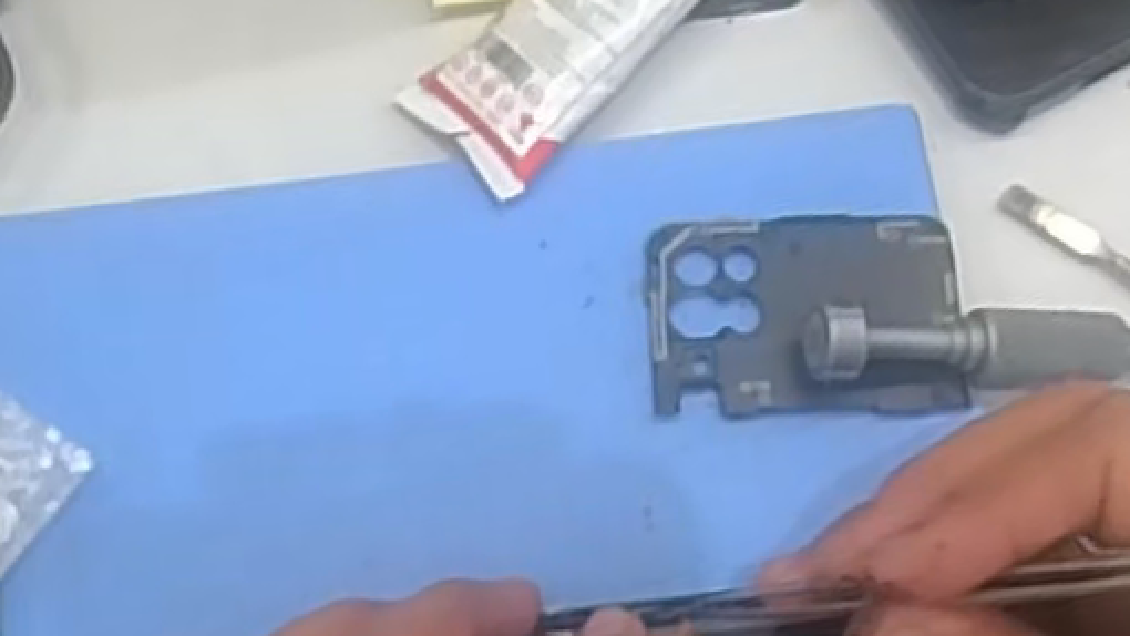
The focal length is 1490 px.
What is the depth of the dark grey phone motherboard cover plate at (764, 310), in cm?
34.5
